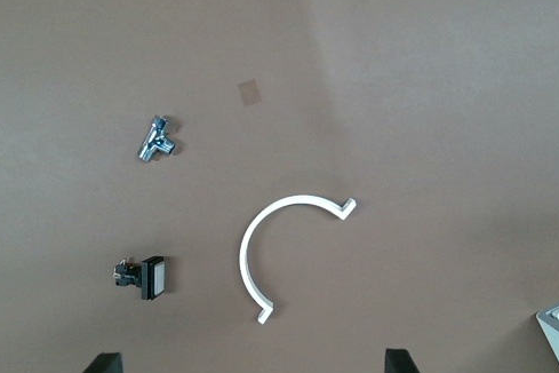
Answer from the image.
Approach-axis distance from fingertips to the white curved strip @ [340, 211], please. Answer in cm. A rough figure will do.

Approximately 40 centimetres

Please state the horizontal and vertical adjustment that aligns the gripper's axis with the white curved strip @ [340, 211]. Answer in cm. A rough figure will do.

8 centimetres right and 0 centimetres up

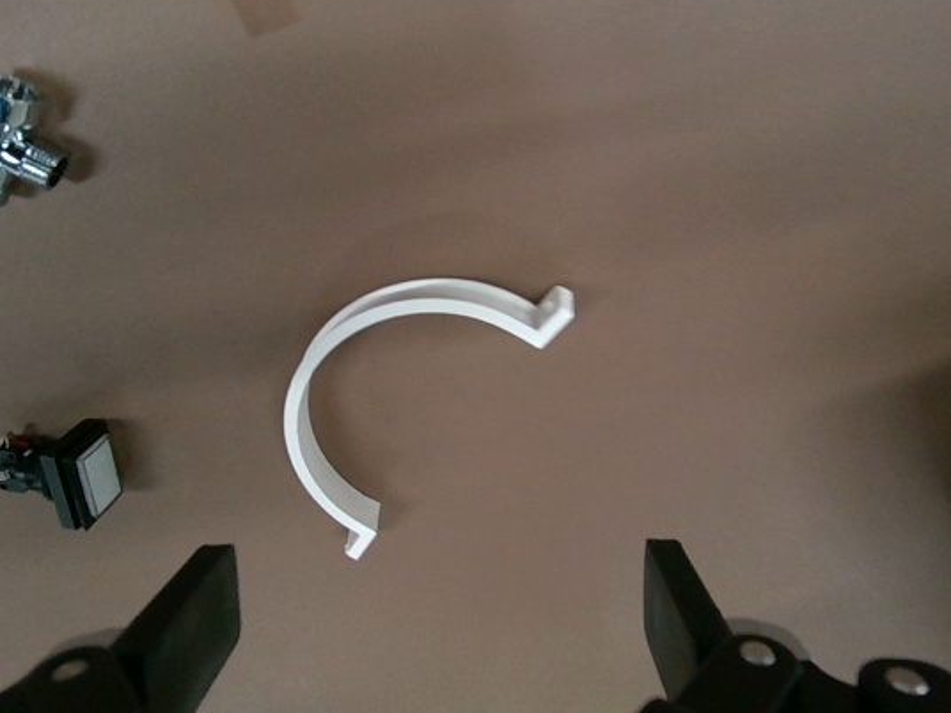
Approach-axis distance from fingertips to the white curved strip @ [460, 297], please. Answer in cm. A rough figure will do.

Approximately 17 centimetres

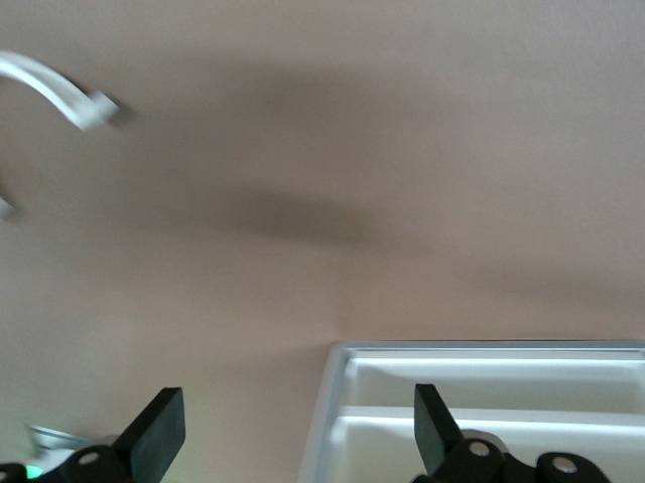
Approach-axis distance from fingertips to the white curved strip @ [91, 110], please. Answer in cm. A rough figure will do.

Approximately 15 centimetres

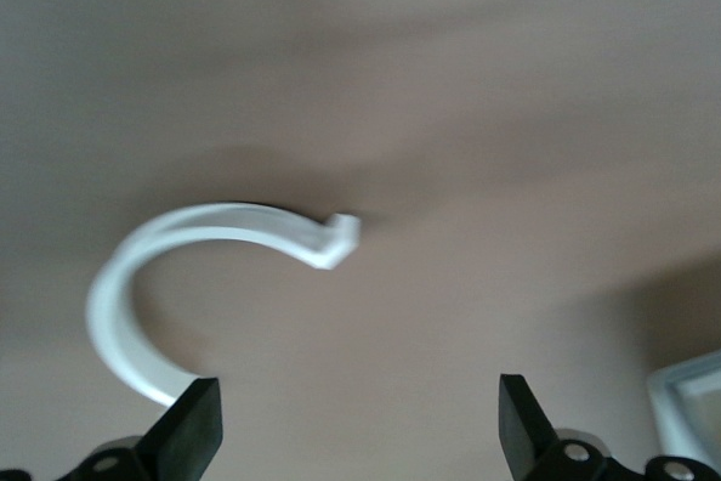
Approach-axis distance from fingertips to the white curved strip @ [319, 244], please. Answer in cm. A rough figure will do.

Approximately 10 centimetres

